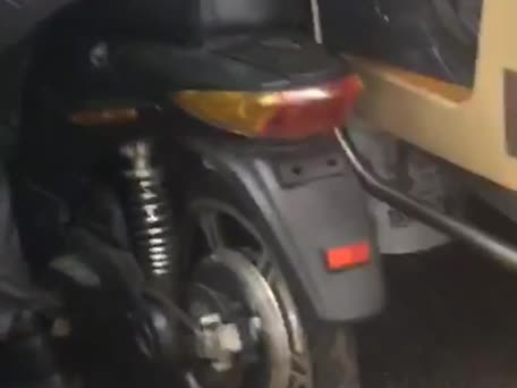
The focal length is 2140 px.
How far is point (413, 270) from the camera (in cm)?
376.9
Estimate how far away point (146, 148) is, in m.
3.130
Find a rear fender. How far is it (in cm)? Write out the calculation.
Pixel: (306, 217)
Opposite edges: (204, 137), (379, 310)
Size in pixels = sqrt((379 - 204)^2 + (310 - 137)^2) = 246 px
Real size ≈ 34.0 cm
Depth = focal length * real size / size in pixels = 2140 * 34.0 / 246 = 295.8 cm
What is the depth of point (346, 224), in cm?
297.9
